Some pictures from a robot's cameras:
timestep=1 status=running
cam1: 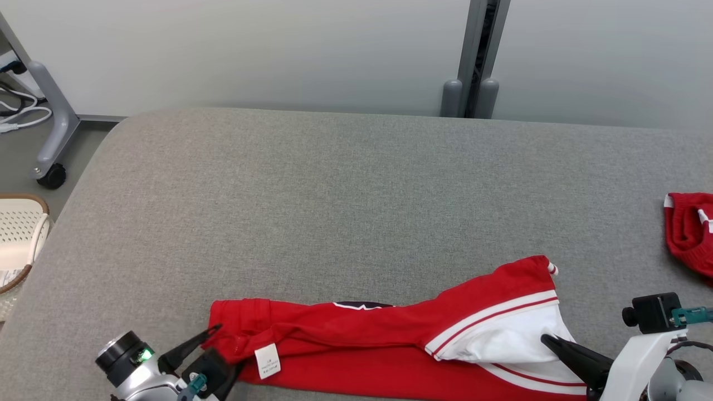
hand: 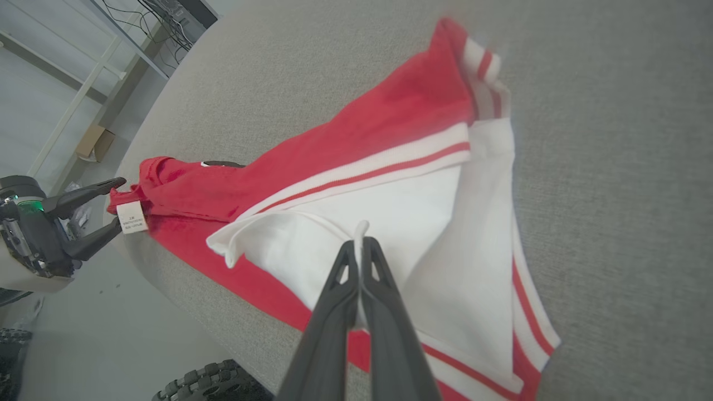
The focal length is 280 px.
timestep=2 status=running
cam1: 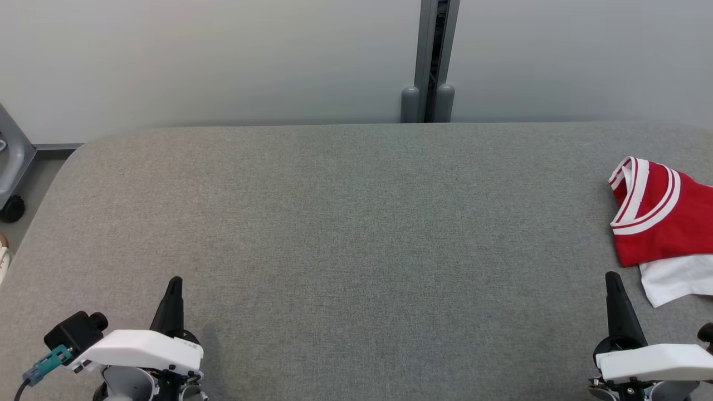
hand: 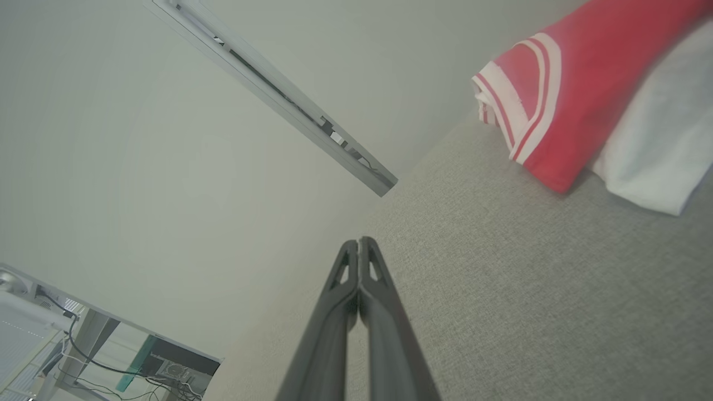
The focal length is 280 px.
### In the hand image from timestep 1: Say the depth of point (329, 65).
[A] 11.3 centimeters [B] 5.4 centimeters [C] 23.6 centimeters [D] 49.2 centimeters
[C] 23.6 centimeters

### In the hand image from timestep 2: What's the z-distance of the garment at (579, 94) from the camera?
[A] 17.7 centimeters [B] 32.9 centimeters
[A] 17.7 centimeters

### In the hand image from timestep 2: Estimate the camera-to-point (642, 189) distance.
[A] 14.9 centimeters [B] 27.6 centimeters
[A] 14.9 centimeters

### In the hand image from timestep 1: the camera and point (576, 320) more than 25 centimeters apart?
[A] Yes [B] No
[B] No

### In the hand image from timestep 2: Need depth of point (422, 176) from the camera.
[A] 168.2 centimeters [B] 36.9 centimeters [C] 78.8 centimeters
[B] 36.9 centimeters

